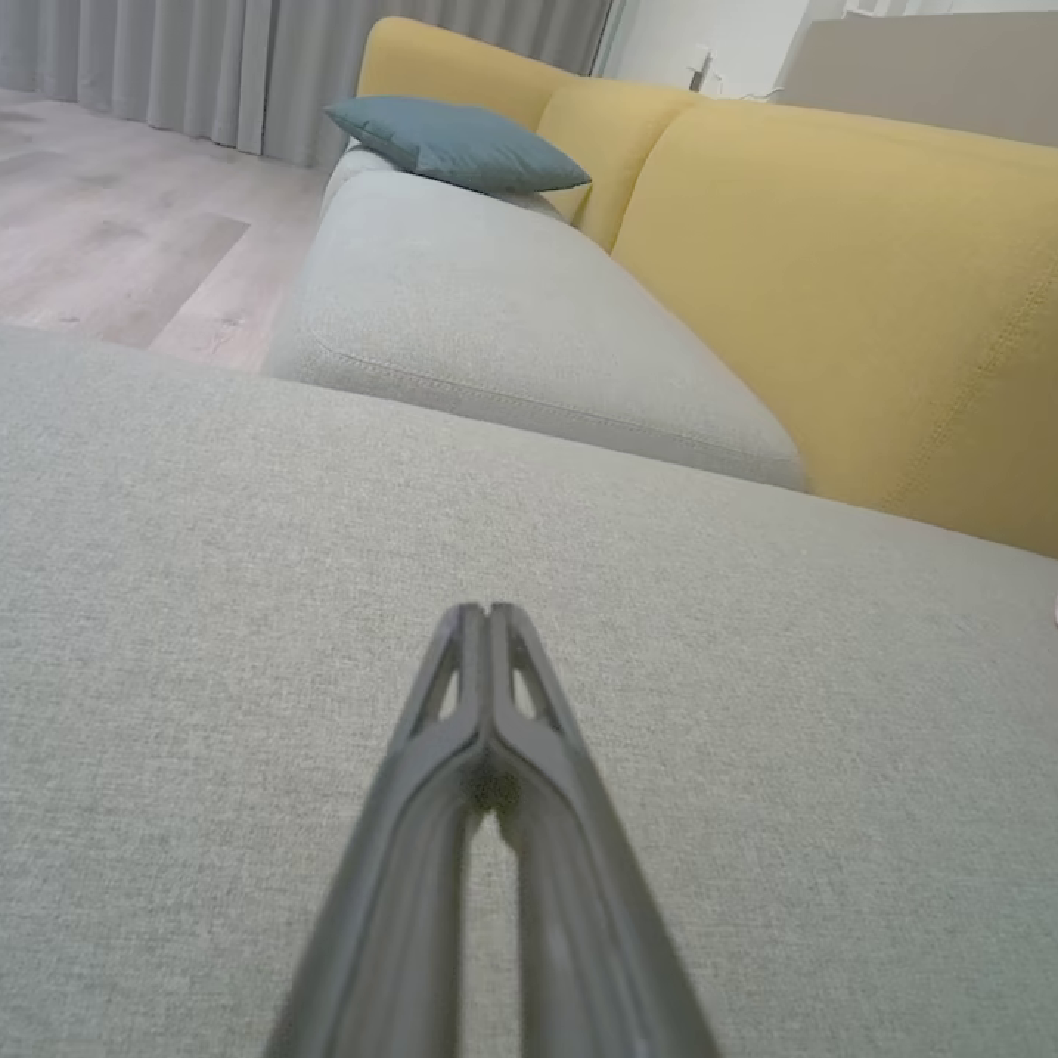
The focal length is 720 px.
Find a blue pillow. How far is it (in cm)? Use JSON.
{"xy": [444, 142], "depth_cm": 155.9}
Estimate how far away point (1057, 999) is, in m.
0.228
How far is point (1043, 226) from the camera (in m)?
0.611
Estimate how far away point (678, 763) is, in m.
0.259
